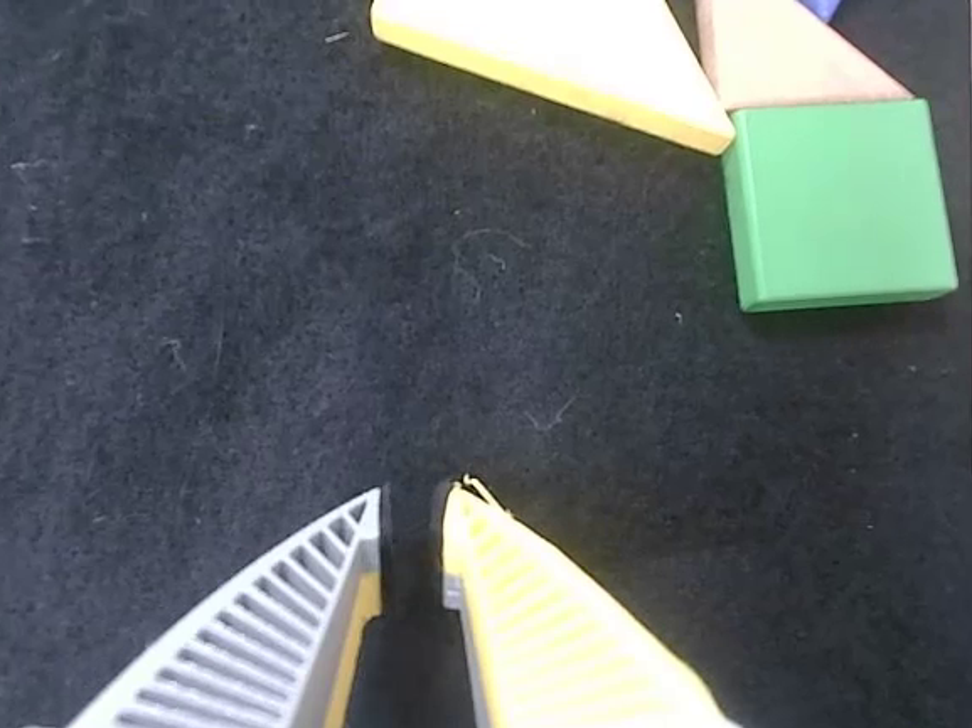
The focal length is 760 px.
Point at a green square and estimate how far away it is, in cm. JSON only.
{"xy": [838, 211], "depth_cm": 13.4}
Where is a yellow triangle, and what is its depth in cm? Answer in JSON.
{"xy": [617, 59], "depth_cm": 13.8}
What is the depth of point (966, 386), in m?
0.14
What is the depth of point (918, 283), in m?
0.13
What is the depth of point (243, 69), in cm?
14.6
